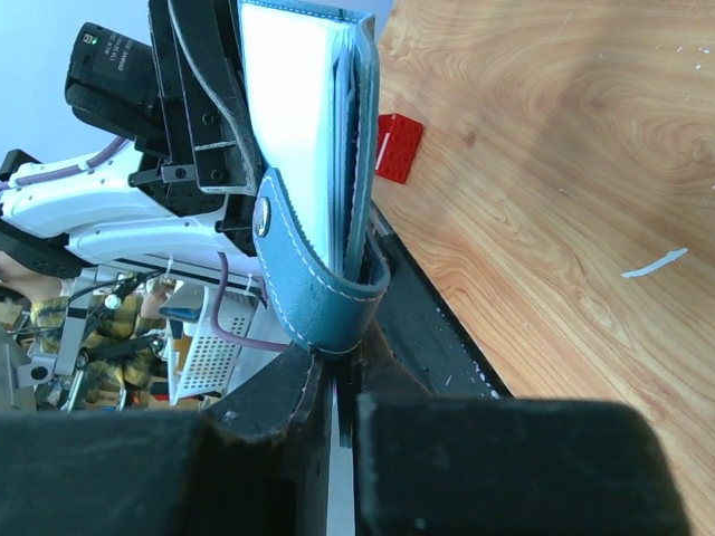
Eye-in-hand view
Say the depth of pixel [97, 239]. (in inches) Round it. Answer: About 20 inches from the camera.
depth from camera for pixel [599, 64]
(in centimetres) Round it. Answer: Its depth is about 29 centimetres.
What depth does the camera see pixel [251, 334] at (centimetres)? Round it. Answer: Somewhere near 90 centimetres.
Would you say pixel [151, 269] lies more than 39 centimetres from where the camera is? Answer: yep
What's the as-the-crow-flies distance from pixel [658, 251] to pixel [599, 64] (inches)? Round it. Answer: Approximately 5 inches.
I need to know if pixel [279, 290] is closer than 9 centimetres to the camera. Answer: nope
